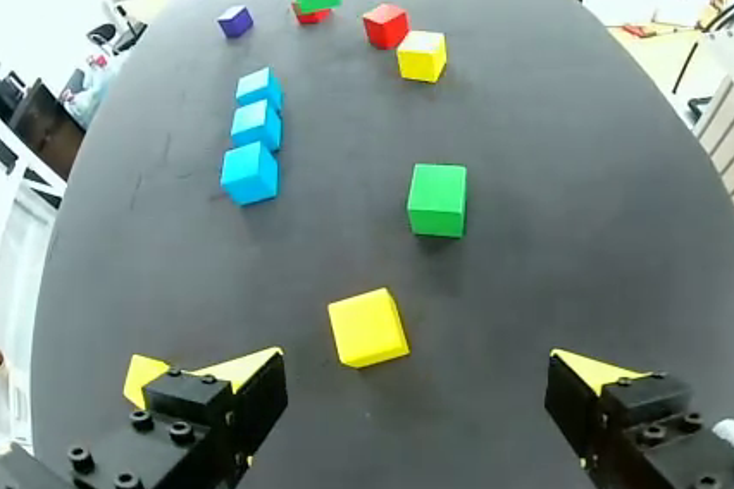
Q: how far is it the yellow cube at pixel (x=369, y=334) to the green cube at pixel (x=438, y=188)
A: Close to 8.5 centimeters.
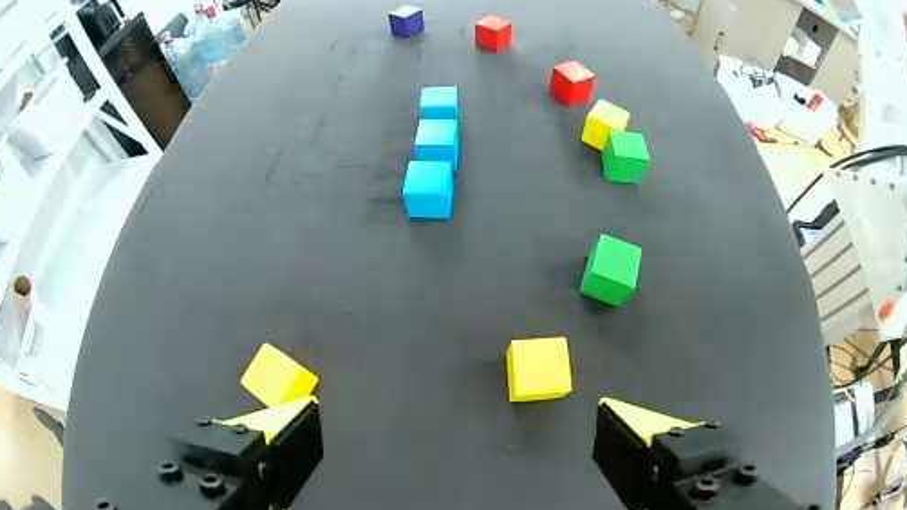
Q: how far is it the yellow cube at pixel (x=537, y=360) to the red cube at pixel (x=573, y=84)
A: Close to 25.1 centimeters.
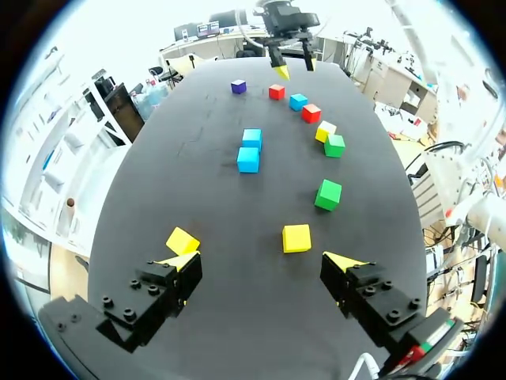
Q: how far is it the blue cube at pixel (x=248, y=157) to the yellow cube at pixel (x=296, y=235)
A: Close to 13.4 centimeters.
